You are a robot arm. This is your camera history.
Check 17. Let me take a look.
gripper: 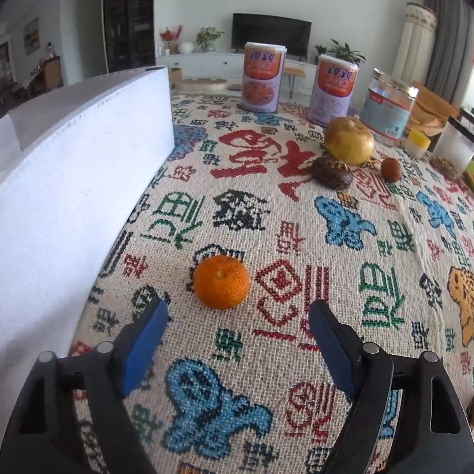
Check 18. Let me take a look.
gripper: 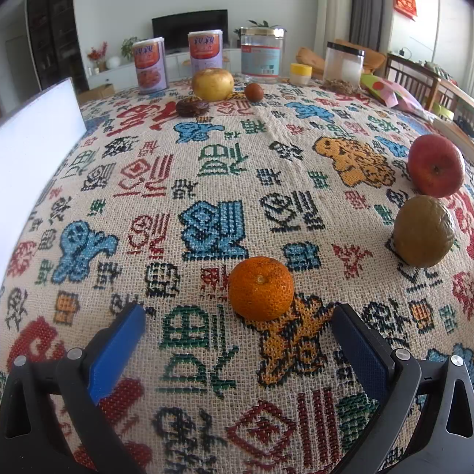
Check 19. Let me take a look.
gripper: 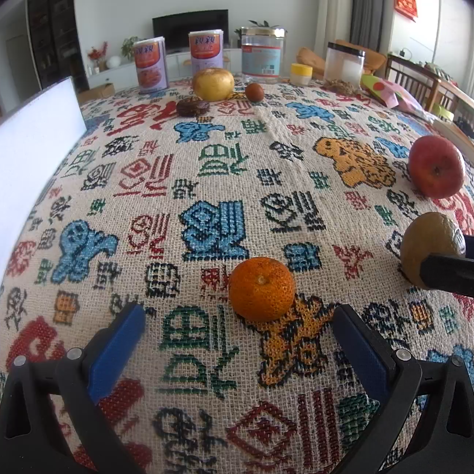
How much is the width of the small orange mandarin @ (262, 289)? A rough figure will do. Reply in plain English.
It measures about 3 centimeters.

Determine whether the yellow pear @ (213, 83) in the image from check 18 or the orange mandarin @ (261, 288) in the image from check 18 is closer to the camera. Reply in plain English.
The orange mandarin is closer.

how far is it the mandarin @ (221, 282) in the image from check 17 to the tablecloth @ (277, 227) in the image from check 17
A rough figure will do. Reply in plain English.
Close to 8 centimeters.

